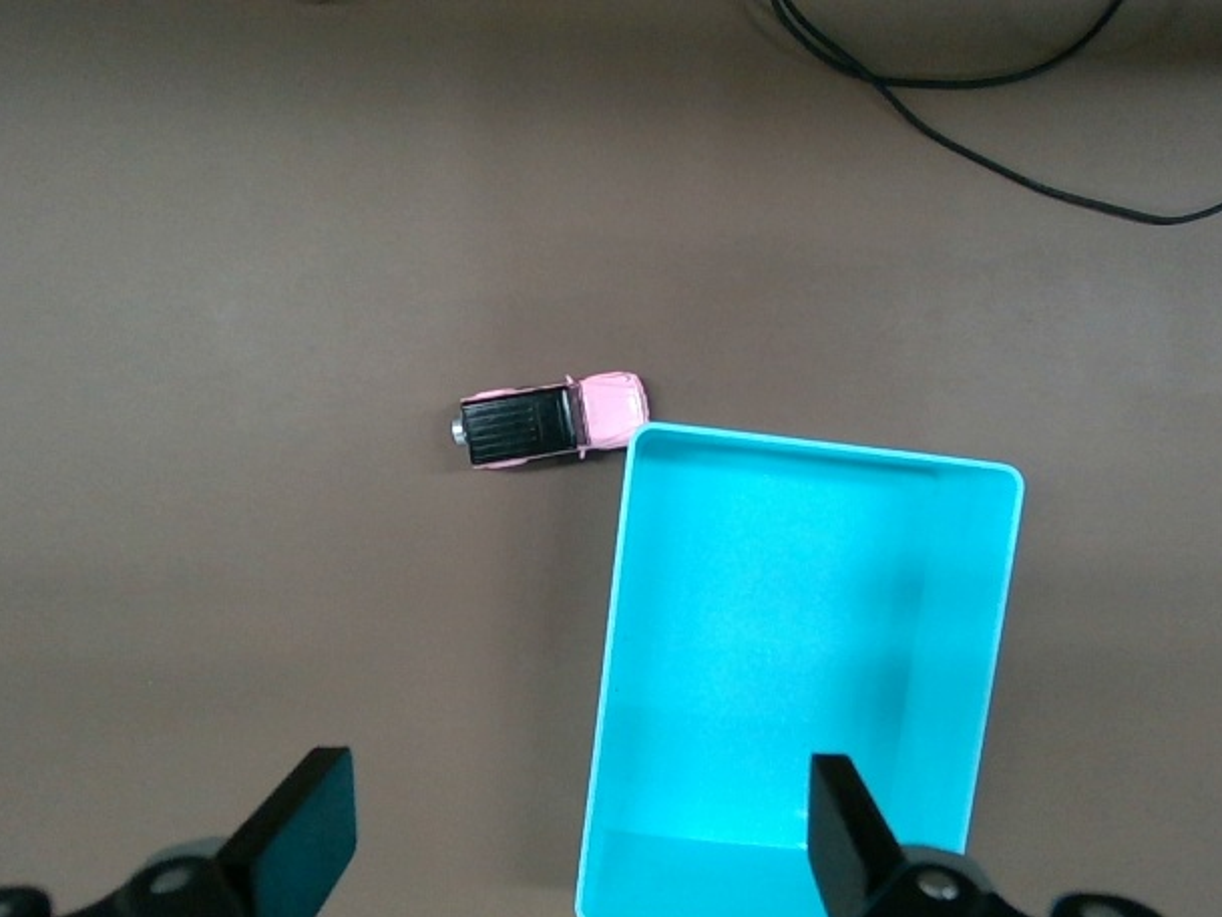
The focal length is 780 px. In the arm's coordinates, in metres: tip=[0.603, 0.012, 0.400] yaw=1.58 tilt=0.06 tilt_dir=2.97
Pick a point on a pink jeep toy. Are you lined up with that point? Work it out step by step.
Pink jeep toy: at (555, 419)
Spot straight below the gripper: (614, 535)
Error right in the picture ≈ -0.038 m
Error up in the picture ≈ 0.082 m
Picture right, in the arm's axes = (cos(yaw), sin(yaw)) = (cos(1.58), sin(1.58)) = (-0.009, 1.000)
Picture up, in the arm's axes = (-sin(yaw), cos(yaw)) = (-1.000, -0.009)
Move = error right × picture right + error up × picture up = -0.038 × (-0.009, 1.000) + 0.082 × (-1.000, -0.009) = (-0.082, -0.039) m
Target = tip + move = (0.603, 0.012) + (-0.082, -0.039) = (0.521, -0.027) m
Length of the move = √((-0.082)² + (-0.039)²) = 0.091 m
Lined up (within 0.02 m)? 0.091 ≥ 0.02, so no
